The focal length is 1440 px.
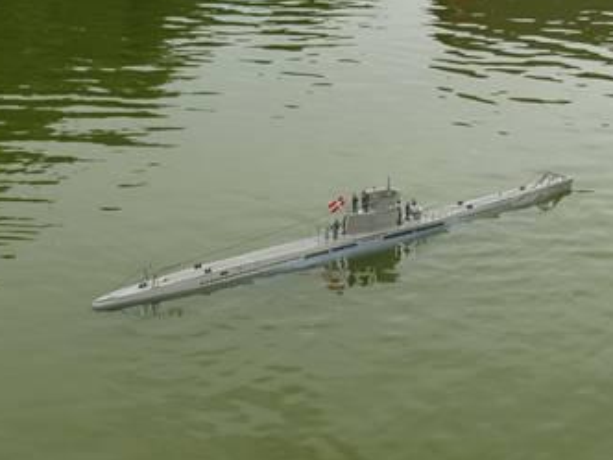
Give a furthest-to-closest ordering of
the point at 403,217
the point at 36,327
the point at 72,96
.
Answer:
the point at 72,96 > the point at 403,217 > the point at 36,327

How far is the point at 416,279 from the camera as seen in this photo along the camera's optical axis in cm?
1128

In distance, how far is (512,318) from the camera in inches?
414

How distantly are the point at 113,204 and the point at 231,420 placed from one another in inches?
169

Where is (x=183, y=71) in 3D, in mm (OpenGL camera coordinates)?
(-1539, 1991, -17926)

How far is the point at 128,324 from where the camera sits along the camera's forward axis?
10244mm

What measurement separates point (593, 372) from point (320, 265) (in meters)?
2.57

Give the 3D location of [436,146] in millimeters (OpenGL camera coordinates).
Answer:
(1338, 857, -14880)

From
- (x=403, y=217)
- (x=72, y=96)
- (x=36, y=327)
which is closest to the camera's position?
(x=36, y=327)

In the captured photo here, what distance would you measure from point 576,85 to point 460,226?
559cm

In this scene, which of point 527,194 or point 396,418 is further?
point 527,194

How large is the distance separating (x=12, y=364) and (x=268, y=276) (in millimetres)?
2389

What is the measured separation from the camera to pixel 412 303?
1081cm

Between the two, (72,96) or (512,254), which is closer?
(512,254)

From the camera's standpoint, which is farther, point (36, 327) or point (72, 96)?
point (72, 96)

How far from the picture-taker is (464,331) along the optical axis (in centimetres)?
1031

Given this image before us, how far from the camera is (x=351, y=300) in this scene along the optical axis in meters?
10.9

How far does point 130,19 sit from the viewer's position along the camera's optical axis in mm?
21028

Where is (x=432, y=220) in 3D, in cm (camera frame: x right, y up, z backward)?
(107, 8, -1221)

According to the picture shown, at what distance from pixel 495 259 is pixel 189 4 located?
11.9m

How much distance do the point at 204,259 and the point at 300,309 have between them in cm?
114

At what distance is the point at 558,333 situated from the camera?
1028 centimetres

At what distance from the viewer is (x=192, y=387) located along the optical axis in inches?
367
